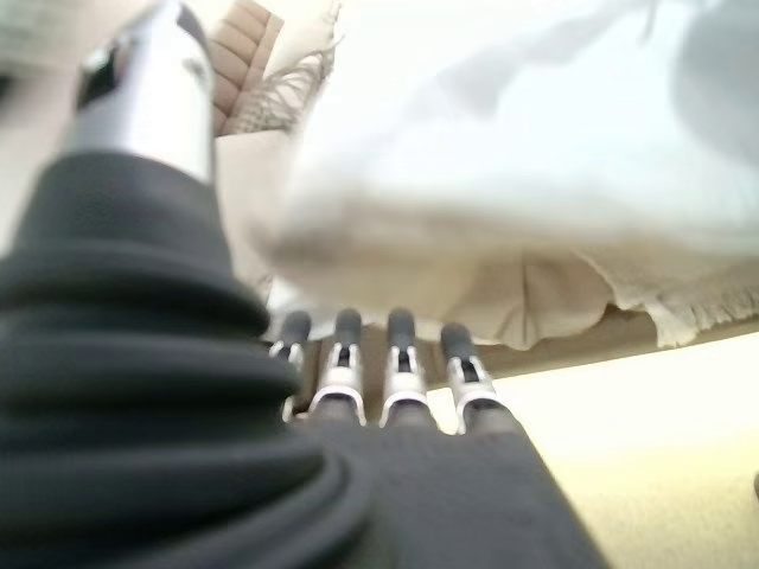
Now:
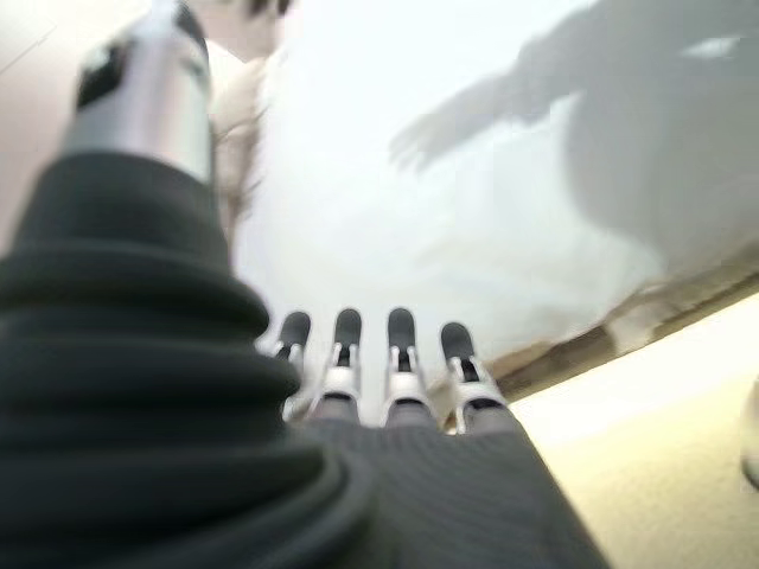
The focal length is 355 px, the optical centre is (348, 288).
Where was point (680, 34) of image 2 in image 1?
out of view
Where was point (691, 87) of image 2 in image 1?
out of view
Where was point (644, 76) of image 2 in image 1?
out of view
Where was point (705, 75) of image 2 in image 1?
out of view
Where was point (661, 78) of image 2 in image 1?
out of view
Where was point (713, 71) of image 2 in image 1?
out of view
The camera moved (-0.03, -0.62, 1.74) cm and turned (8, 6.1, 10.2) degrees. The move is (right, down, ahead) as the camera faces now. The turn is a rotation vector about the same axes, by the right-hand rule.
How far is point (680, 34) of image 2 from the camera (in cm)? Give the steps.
In image 1: out of view, so can't triangulate
Depth ~ 26.9 cm
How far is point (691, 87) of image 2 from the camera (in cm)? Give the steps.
In image 1: out of view, so can't triangulate
Depth ~ 27.1 cm
